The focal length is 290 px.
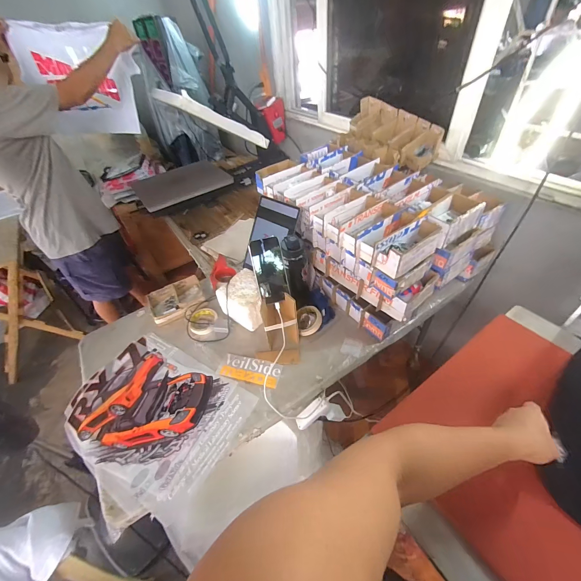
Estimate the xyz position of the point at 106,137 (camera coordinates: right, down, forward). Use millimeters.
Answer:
(-1431, -1196, 2257)

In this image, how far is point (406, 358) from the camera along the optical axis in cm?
167.5

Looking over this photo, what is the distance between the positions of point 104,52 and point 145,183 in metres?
0.573

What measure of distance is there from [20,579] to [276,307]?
0.795 m

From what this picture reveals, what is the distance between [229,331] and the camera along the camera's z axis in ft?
3.050

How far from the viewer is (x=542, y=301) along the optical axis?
0.841 metres

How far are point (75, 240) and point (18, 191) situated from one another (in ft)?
0.827

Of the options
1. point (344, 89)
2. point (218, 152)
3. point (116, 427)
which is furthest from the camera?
point (218, 152)

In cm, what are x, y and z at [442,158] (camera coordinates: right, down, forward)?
(55.0, -48.0, 105.0)

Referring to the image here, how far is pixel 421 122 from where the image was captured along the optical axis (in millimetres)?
1020

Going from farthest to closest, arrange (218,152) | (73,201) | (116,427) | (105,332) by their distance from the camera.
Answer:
1. (218,152)
2. (73,201)
3. (105,332)
4. (116,427)

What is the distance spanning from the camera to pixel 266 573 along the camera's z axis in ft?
0.509

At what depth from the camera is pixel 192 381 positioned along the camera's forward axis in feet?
2.733

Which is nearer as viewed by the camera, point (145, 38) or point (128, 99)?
point (128, 99)

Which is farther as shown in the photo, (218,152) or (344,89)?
(218,152)

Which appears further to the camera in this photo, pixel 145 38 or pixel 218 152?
pixel 218 152

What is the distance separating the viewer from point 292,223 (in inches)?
34.73

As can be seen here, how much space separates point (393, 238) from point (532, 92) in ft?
2.504

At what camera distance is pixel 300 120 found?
5.417 ft

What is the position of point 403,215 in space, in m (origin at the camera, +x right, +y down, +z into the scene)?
(0.301, -0.199, 0.772)

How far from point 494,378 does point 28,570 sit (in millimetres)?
1055

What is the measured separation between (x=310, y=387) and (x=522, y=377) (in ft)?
1.525

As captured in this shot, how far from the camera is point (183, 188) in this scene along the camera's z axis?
5.369 ft
